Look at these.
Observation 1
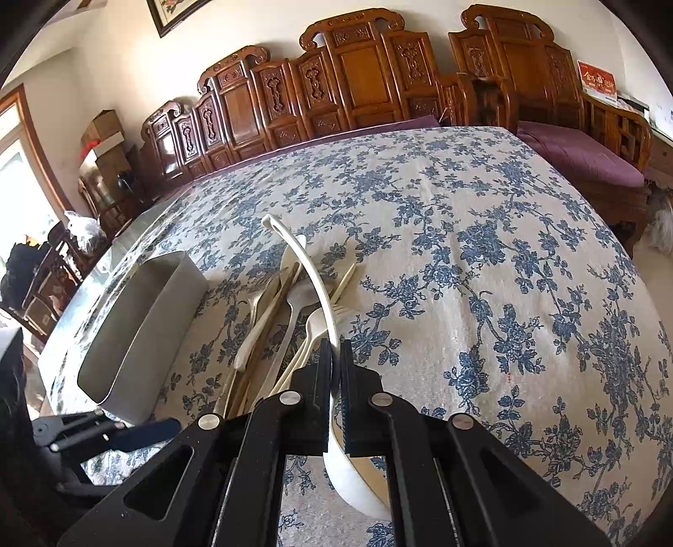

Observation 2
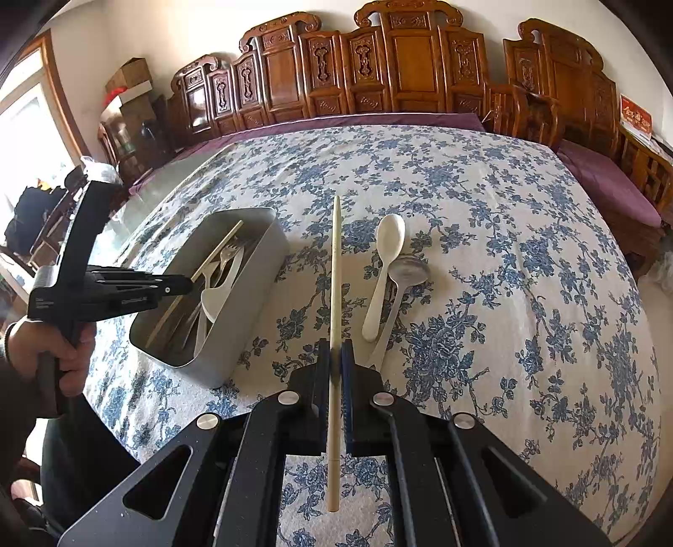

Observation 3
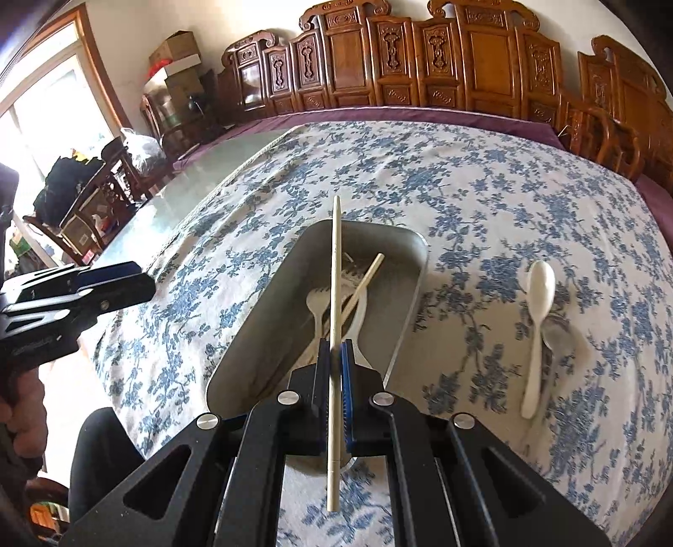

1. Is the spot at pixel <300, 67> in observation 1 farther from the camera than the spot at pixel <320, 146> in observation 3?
yes
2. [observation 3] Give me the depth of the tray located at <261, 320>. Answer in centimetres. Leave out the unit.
21.6
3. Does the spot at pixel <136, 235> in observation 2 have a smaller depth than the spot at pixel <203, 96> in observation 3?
yes
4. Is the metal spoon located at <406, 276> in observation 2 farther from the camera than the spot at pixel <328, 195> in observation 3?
no
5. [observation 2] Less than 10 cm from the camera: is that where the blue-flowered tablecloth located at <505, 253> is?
no
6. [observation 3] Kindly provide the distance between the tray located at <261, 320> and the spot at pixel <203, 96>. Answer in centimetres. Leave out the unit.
194.6
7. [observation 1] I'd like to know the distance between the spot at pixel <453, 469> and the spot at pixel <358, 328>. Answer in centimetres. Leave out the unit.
14.8
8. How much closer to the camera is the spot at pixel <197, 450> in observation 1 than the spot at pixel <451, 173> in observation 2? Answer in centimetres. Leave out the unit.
32.6
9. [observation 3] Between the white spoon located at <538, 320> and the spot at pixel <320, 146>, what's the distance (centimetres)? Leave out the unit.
53.1
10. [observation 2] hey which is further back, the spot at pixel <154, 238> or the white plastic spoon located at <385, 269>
spot at pixel <154, 238>
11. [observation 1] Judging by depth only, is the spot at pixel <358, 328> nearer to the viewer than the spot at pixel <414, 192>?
yes
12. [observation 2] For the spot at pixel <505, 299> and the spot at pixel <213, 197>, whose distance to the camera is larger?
spot at pixel <213, 197>
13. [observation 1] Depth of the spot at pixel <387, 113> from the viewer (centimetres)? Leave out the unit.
100.8
